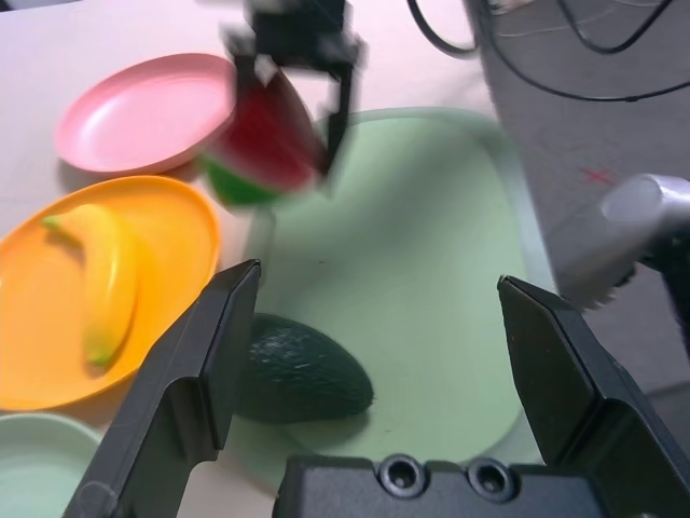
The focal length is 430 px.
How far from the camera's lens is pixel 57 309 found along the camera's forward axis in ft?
1.05

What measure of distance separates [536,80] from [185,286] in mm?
1702

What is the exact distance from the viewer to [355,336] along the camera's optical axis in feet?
0.89

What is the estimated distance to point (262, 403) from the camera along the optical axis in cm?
20.7

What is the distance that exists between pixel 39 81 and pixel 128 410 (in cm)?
67.1

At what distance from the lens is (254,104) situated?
238 millimetres

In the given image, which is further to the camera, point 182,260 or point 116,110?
point 116,110

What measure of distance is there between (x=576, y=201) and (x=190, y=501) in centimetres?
132.1

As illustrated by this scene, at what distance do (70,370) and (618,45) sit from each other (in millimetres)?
2022

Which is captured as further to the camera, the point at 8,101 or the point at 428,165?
the point at 8,101

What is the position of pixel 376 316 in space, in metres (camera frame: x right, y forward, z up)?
(0.020, 0.276, -0.036)

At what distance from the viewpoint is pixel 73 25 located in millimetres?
660

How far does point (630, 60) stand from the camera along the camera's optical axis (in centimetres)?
155.7

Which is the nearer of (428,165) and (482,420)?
(482,420)

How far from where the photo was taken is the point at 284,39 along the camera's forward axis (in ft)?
0.80

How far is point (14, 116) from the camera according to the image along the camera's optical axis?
521 millimetres

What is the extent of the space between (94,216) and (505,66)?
69.97 inches

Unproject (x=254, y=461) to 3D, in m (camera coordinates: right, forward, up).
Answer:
(-0.050, 0.236, -0.111)

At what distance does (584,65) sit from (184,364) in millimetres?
1942

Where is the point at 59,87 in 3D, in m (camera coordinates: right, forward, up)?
(-0.369, 0.545, 0.224)

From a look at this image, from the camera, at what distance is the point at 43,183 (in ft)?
1.40

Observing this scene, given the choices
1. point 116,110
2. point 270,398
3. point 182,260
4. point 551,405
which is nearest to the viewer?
point 551,405

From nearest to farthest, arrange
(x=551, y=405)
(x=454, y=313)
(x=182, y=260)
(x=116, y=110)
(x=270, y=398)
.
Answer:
(x=551, y=405) → (x=270, y=398) → (x=454, y=313) → (x=182, y=260) → (x=116, y=110)
